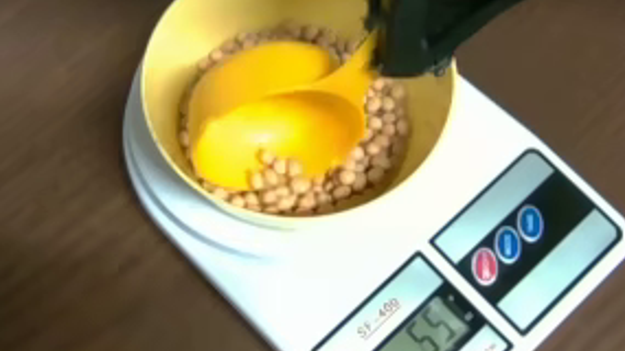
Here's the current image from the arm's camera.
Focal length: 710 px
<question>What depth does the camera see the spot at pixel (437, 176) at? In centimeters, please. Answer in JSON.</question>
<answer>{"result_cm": 33.2}</answer>
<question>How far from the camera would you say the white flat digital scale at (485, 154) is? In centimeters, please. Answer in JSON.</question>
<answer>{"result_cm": 34.0}</answer>
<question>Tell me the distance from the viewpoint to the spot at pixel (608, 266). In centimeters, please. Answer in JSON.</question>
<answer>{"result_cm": 32.7}</answer>
